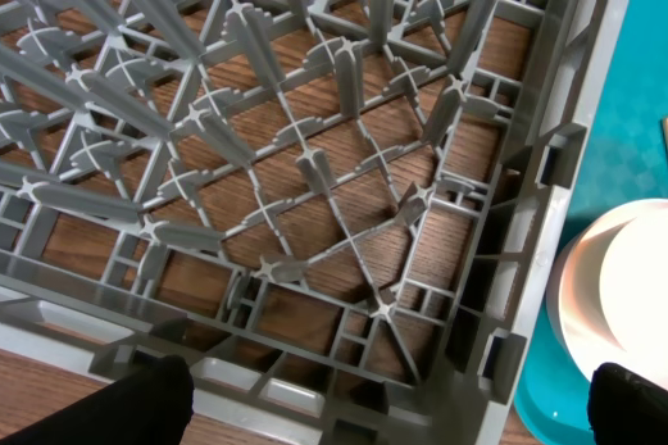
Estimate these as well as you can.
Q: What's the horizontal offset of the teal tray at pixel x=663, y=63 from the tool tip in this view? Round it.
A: right: 19 cm
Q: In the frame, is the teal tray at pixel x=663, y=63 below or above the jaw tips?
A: above
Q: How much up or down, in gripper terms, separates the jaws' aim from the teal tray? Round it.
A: up: 5 cm
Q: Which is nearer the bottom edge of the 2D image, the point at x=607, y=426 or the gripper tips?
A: the point at x=607, y=426
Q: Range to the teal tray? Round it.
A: 29 cm
